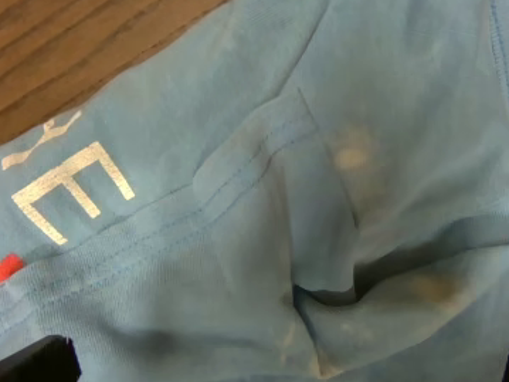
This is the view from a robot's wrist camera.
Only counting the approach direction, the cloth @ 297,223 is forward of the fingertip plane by 7 centimeters.
